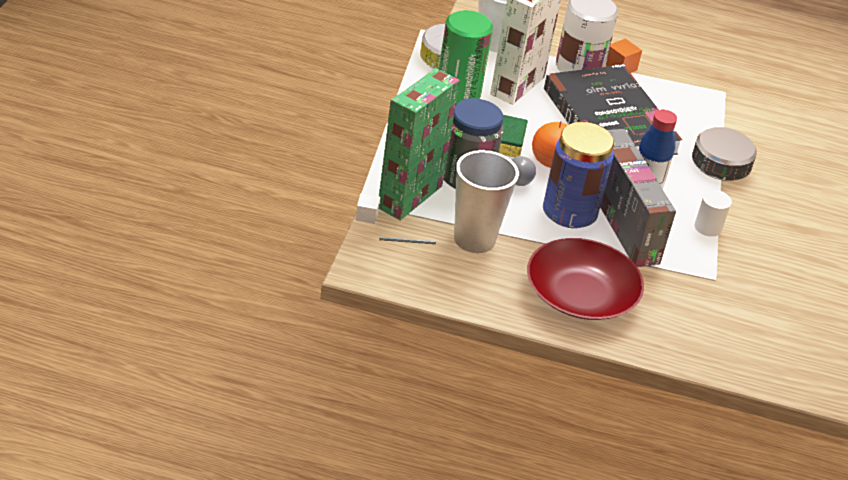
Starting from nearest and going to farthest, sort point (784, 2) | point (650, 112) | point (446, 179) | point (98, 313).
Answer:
point (446, 179) → point (650, 112) → point (784, 2) → point (98, 313)

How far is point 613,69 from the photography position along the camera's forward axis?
210.8 centimetres

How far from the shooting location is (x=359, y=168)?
9.838 ft

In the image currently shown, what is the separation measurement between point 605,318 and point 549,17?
1.688 ft

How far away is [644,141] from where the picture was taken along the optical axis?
6.068 feet

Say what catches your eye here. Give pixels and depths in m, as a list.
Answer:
- cylinder [712, 213]: 1.859 m
- box [417, 143]: 1.767 m

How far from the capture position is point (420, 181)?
182.8 cm

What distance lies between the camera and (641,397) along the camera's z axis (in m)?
2.596

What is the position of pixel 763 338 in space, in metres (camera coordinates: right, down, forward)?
(0.413, 0.120, 1.752)

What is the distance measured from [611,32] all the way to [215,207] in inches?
41.61

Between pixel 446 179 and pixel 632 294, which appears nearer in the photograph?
pixel 632 294

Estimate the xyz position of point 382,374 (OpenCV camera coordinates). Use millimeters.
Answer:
(-74, 239, 2563)

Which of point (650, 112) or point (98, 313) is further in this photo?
point (98, 313)

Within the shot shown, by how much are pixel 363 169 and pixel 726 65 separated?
994 millimetres

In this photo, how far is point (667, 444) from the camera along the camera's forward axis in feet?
8.261

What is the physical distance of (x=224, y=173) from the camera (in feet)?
9.627

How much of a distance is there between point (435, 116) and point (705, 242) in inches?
15.64

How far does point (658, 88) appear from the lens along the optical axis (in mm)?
2131
